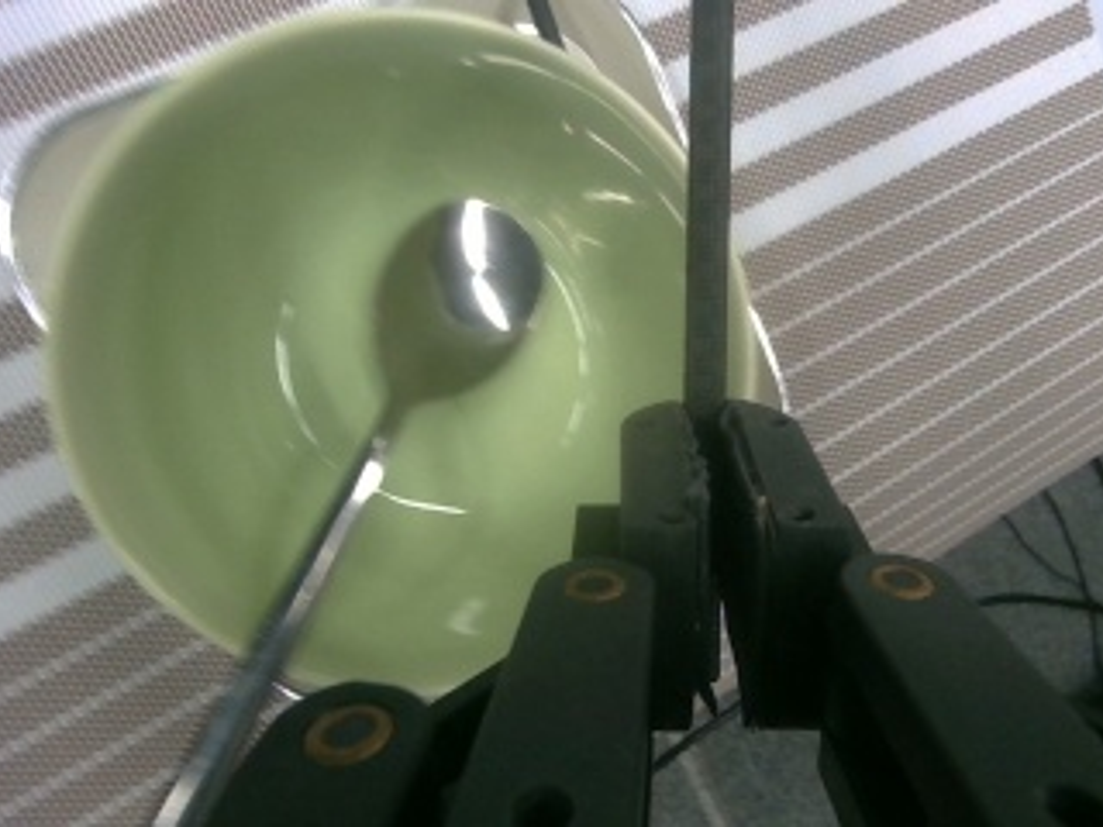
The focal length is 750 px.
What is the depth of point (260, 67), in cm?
12.3
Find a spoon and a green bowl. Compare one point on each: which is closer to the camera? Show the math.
Spoon: at (463, 277), depth ~ 16.9 cm
Green bowl: at (367, 115), depth ~ 14.8 cm
Depths: 14.8 < 16.9
Answer: green bowl
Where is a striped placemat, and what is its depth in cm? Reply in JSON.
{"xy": [946, 229], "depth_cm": 23.5}
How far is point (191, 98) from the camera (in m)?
0.120
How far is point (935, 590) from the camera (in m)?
0.068
